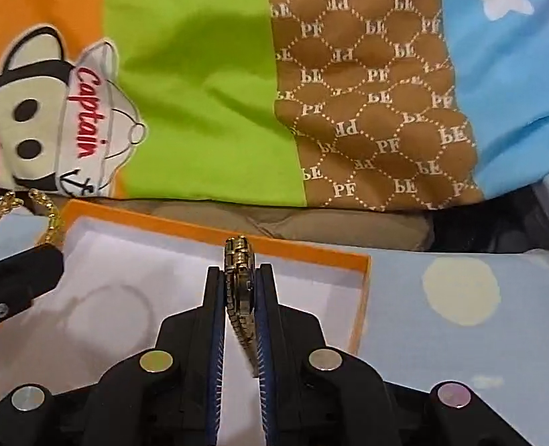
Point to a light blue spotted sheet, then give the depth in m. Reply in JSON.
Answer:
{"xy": [473, 331], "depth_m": 0.216}

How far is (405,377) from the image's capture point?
7.98 inches

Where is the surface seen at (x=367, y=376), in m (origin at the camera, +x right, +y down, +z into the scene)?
(0.017, 0.028, 0.071)

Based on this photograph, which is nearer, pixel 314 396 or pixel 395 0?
pixel 314 396

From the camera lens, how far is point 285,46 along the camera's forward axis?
0.305 m

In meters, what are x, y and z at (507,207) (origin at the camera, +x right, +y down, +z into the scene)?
(0.181, -0.008, 0.286)

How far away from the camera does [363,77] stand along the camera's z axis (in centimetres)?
30.6

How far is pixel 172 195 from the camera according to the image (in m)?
0.336

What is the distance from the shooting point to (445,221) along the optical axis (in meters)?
0.311

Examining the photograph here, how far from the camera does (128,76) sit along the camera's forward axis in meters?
0.323

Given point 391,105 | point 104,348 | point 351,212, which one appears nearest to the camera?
point 104,348

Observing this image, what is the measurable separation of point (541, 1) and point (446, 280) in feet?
0.884

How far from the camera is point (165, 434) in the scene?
0.064 metres

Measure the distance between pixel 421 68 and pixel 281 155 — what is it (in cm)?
13.3

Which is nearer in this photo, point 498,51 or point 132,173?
point 498,51

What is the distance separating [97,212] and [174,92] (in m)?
0.127

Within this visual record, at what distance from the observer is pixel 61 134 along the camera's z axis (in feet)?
1.112

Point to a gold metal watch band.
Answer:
(242, 291)

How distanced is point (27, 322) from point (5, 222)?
11.4 cm
